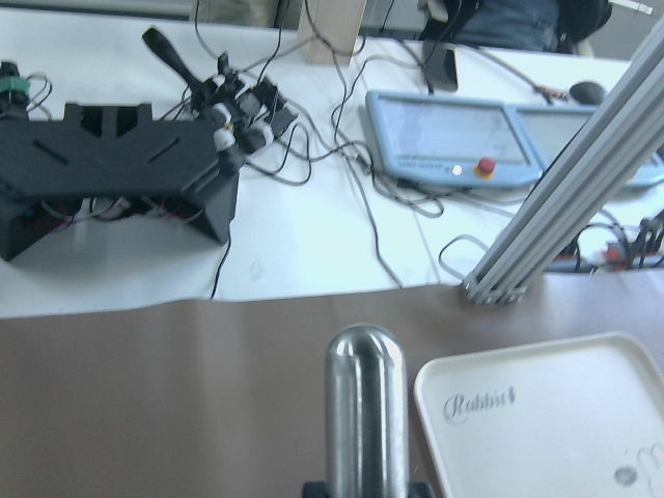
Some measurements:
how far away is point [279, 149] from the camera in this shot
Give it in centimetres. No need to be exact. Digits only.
72
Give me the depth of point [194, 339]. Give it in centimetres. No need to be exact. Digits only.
42
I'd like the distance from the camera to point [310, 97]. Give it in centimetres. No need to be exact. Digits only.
80
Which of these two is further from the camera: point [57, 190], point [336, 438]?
point [57, 190]
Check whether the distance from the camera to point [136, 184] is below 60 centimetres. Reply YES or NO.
YES
